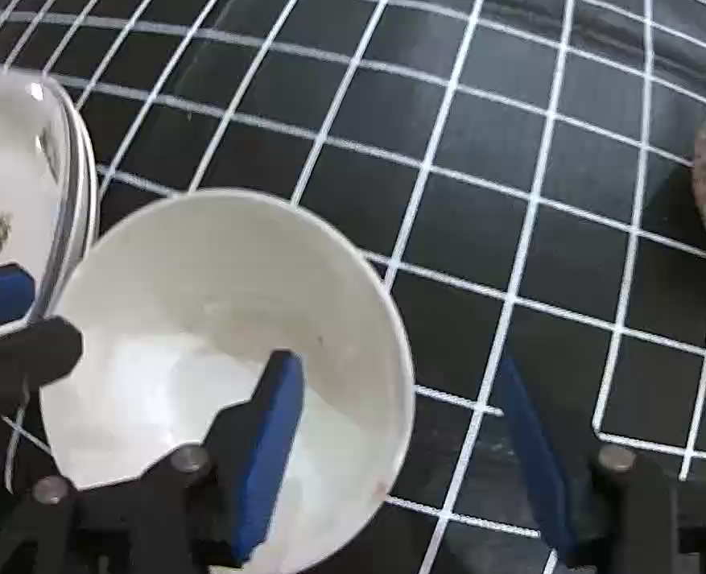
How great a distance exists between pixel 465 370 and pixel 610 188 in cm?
10.7

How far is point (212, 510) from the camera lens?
0.07 metres

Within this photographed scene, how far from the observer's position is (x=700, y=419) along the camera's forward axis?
0.17 m

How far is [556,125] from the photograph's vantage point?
20.9 cm

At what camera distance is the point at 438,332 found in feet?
0.64

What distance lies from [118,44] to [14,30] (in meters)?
0.12

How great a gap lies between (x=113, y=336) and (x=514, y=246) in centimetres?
16.0

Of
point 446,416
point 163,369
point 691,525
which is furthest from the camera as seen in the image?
point 446,416

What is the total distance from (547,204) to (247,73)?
0.528 ft

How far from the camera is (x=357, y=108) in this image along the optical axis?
220 mm

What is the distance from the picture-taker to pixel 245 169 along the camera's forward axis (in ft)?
0.71

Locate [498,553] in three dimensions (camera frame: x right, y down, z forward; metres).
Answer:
(0.055, 0.109, 0.172)

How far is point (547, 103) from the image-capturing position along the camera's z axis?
0.693ft

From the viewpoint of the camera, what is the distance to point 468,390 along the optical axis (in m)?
0.19

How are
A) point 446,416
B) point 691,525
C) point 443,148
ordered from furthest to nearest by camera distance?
point 443,148 → point 446,416 → point 691,525

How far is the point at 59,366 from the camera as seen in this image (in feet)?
0.35

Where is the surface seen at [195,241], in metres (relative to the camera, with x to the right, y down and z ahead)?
(-0.052, -0.014, 0.156)

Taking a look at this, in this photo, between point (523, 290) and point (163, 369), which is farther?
point (523, 290)

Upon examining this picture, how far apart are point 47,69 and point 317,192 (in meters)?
0.21

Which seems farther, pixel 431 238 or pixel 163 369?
pixel 431 238

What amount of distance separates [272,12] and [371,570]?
0.28 metres

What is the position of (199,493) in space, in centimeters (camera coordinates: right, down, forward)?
(-2.6, 3.5, 7.4)
